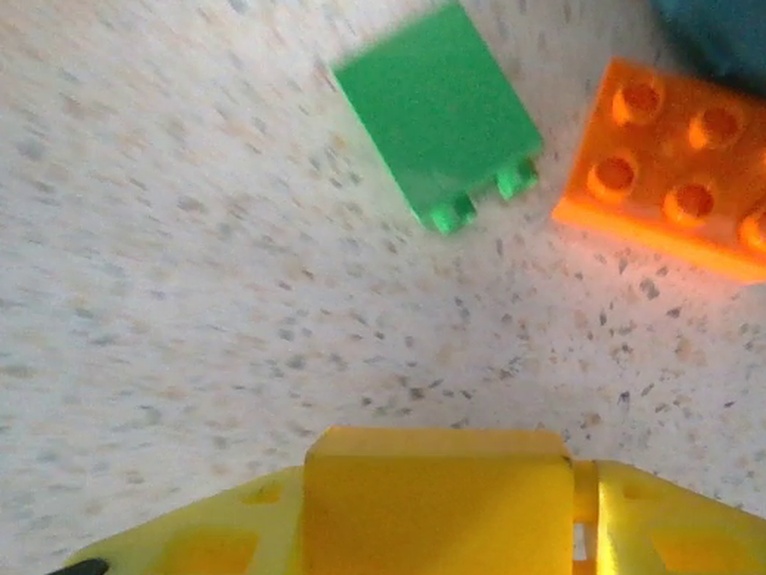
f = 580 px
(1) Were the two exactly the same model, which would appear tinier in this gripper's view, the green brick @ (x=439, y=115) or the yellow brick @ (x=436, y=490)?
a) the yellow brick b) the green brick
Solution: b) the green brick
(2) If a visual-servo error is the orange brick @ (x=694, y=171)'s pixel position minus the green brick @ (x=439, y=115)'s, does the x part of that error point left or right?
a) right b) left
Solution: a) right
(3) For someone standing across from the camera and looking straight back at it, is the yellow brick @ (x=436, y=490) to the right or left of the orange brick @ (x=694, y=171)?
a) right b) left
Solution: a) right
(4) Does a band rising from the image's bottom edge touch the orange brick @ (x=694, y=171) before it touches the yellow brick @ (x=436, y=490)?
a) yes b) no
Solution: b) no
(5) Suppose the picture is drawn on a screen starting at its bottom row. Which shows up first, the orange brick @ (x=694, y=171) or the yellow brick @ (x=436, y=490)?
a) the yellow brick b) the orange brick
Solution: a) the yellow brick
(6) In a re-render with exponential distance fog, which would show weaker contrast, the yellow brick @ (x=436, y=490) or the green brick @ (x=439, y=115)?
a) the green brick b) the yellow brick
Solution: a) the green brick
